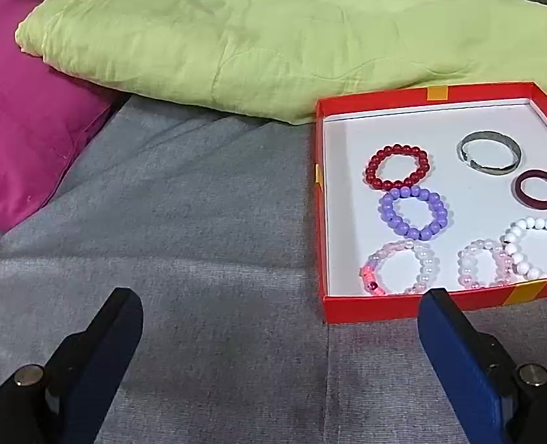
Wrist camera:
Question: Is the red tray at (486,298) further away from the camera than the green folded blanket at (310,44)?
a: Yes b: No
Answer: b

Question: Hey, which is nearer the camera, the spot at (361,67) or the spot at (488,313)?
a: the spot at (488,313) b: the spot at (361,67)
Answer: a

Question: Tell me the distance between the camera and the spot at (511,37).
a: 41.0 centimeters b: 9.9 centimeters c: 20.1 centimeters d: 4.8 centimeters
Answer: a

Question: Give the 3D distance separating the green folded blanket at (310,44) and the red tray at (486,298).
a: 15.7 centimeters b: 70.5 centimeters c: 33.2 centimeters
Answer: c

Question: Give the depth of the spot at (259,42) relative to the camera.
a: 168.8 centimeters b: 67.7 centimeters c: 106.9 centimeters d: 42.8 centimeters
Answer: d

Question: Estimate depth: the spot at (415,156).
a: 107.9 centimeters b: 62.7 centimeters c: 21.2 centimeters d: 36.5 centimeters
Answer: d

Question: So how far away from us is the spot at (363,252) in this picture?
a: 29.8 centimeters b: 54.4 centimeters c: 99.0 centimeters
Answer: a

